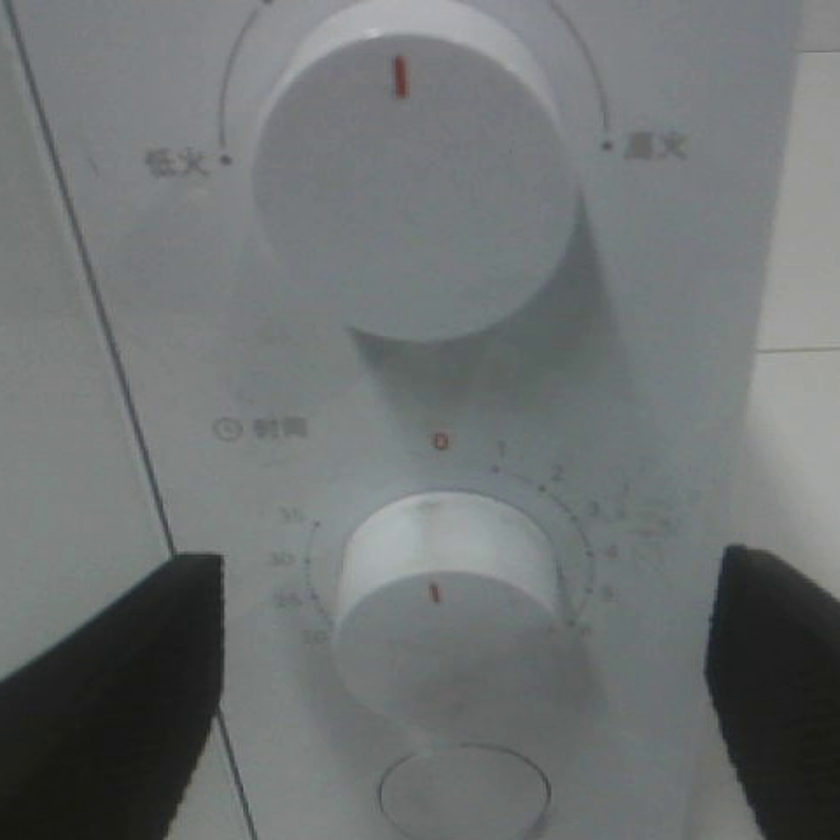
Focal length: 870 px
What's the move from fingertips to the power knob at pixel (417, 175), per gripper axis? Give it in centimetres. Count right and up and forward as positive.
-0.6, +6.0, -0.3
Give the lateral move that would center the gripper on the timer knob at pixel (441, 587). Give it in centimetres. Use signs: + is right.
-0.4
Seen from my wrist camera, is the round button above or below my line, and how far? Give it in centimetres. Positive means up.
-7.3
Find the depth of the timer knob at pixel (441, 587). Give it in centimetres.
12.9
